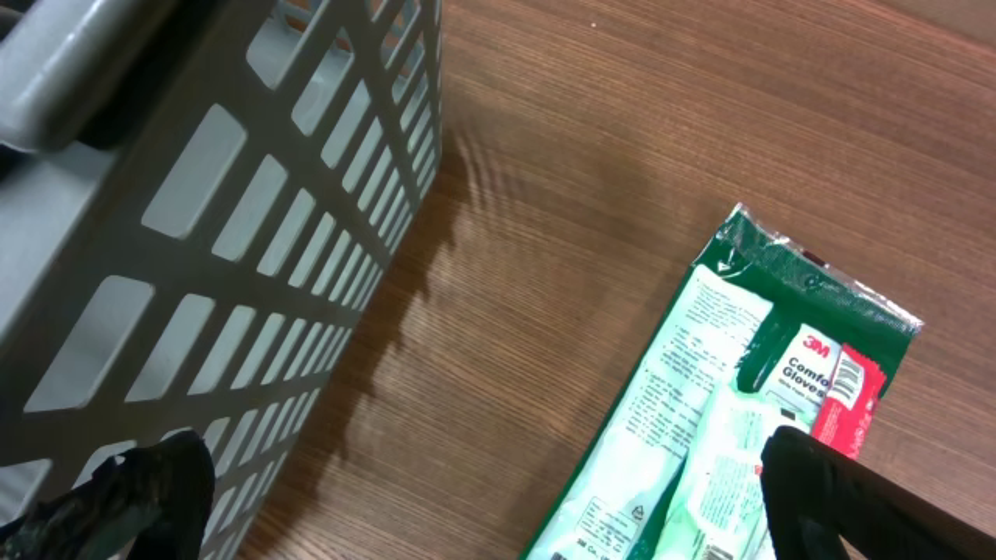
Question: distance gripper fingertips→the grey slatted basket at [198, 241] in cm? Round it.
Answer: I estimate 9 cm.

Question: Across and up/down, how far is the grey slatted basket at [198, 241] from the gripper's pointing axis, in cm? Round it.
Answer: Go 7 cm left and 3 cm up.

